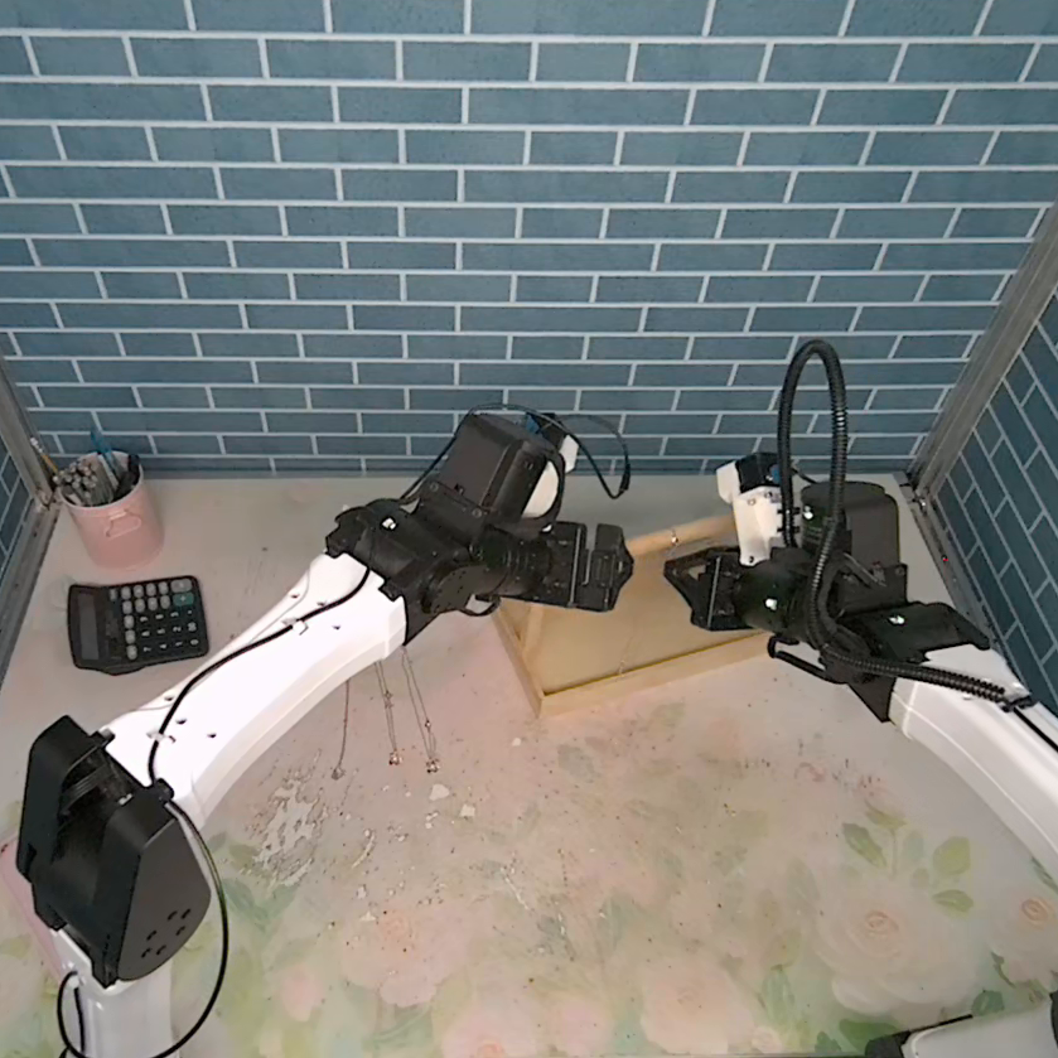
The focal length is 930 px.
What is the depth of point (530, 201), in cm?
96.6
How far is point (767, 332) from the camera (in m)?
1.095
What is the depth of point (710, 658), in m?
1.022
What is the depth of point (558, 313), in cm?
107.1
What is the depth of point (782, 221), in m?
0.987
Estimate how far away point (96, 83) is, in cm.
87.8
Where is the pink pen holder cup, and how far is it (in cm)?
(127, 532), 107.6 cm
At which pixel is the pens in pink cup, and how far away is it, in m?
(91, 478), 0.989 m
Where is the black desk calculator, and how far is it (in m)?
(130, 626), 1.052 m
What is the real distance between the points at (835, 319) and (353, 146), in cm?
58.2
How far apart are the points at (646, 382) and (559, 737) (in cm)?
45.1
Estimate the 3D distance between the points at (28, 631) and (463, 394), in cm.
58.9
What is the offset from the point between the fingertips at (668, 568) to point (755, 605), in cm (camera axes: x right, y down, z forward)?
4.2, 2.9, -11.5
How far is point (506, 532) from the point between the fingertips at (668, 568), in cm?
24.2
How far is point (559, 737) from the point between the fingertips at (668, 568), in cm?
24.6
